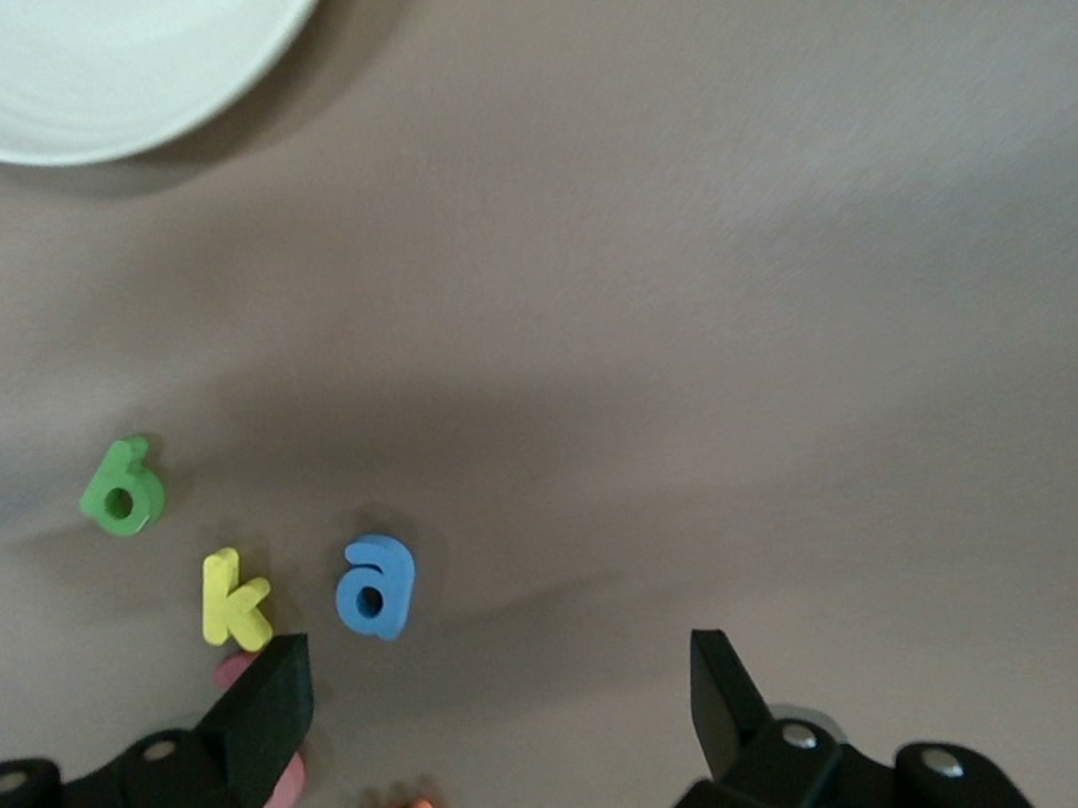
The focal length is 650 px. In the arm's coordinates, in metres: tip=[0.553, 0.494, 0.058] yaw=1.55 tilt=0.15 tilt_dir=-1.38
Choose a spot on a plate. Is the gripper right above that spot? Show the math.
Plate: at (106, 79)
Going straight down, the gripper lands at: (533, 562)
Offset right in the picture ≈ -0.129 m
Offset up in the picture ≈ 0.154 m
Picture right, in the arm's axes = (cos(yaw), sin(yaw)) = (cos(1.55), sin(1.55)) = (0.021, 1.000)
Picture up, in the arm's axes = (-sin(yaw), cos(yaw)) = (-1.000, 0.021)
Move = offset right · picture right + offset up · picture up = -0.129 · (0.021, 1.000) + 0.154 · (-1.000, 0.021) = (-0.157, -0.126) m
Target = tip + move = (0.553, 0.494) + (-0.157, -0.126) = (0.396, 0.368) m
Length of the move = √((-0.157)² + (-0.126)²) = 0.201 m
Lined up (within 0.02 m)? 0.201 ≥ 0.02, so no
